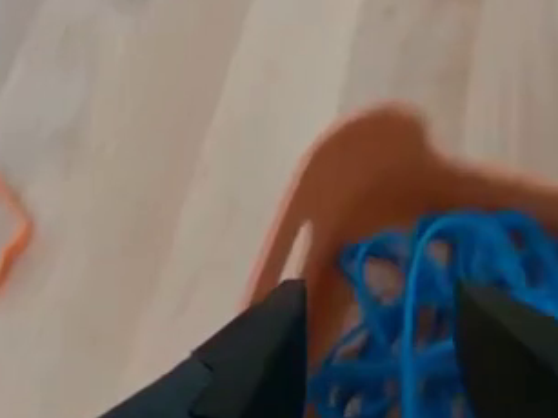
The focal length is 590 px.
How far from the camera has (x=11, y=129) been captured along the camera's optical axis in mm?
244

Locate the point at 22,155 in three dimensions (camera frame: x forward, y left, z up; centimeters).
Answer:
(23.9, 10.0, 2.1)

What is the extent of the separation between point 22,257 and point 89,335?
42 mm

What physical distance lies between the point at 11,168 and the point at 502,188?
0.183m

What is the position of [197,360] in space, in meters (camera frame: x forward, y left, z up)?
(0.072, 0.010, -0.018)

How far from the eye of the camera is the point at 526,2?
23.0 cm

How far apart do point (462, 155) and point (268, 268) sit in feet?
0.330

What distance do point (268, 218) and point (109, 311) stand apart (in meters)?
0.063

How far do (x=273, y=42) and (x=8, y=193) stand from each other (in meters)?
0.118

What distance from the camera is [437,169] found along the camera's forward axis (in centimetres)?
16.8

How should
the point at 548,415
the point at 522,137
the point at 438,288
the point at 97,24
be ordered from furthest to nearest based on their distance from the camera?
1. the point at 97,24
2. the point at 522,137
3. the point at 438,288
4. the point at 548,415

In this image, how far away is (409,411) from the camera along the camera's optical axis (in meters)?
0.142

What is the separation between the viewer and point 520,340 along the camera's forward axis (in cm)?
7.6

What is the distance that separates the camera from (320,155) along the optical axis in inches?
5.95

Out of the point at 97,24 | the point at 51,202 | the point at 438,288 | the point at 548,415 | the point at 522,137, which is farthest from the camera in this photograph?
the point at 97,24

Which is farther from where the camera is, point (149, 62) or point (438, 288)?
point (149, 62)

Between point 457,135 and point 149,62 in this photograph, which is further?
point 149,62

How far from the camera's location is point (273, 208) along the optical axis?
0.695ft

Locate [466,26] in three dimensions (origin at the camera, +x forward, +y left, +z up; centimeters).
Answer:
(23.0, -7.5, 7.3)

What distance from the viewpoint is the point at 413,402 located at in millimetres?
143

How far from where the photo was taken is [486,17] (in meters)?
0.230

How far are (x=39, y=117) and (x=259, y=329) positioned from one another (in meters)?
0.196

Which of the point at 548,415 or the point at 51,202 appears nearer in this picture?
the point at 548,415
